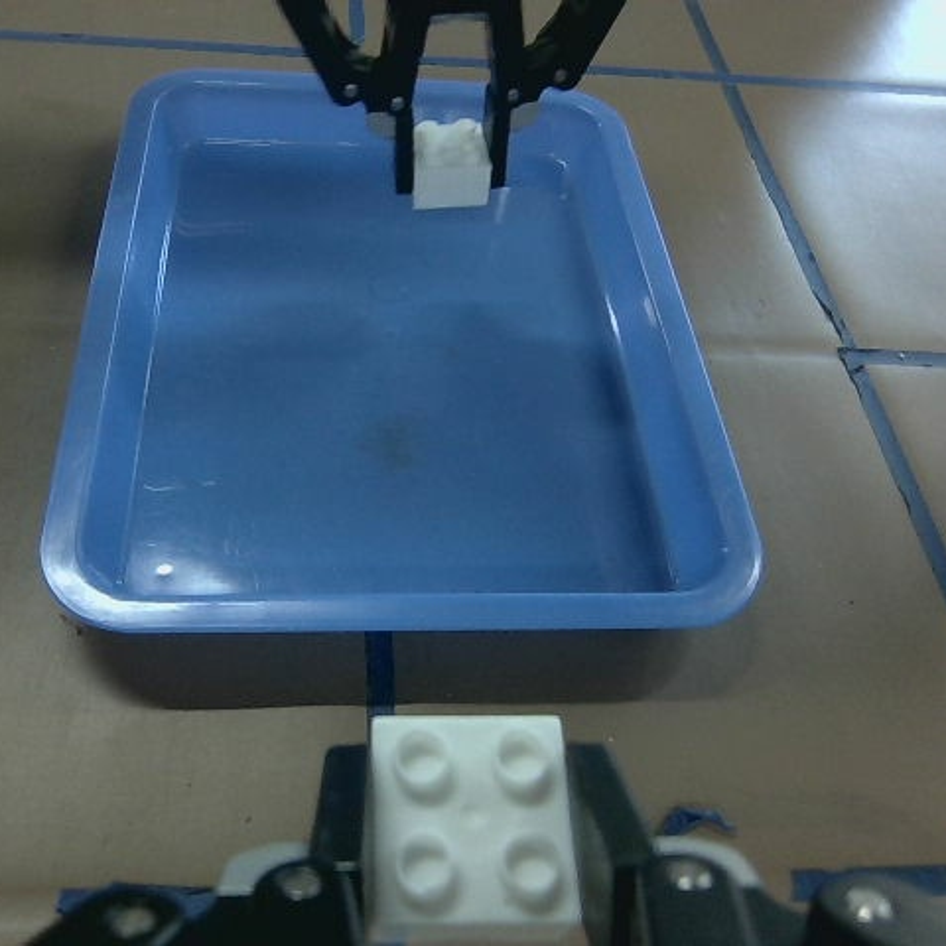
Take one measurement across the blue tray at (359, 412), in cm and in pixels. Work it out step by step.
Actual span ≈ 26.3 cm
Edges: (80, 352), (697, 349)
Apparent span = √((697 - 80)² + (352 - 349)²) = 617 px
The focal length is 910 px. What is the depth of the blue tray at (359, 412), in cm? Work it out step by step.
Depth = focal length · actual span / apparent span = 910 · 26.3 / 617 = 38.8 cm
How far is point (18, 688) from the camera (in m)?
0.32
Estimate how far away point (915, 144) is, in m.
0.57
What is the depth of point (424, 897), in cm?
13.1
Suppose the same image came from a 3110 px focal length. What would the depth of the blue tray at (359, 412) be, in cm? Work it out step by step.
Depth = focal length · actual span / apparent span = 3110 · 26.3 / 617 = 132.6 cm
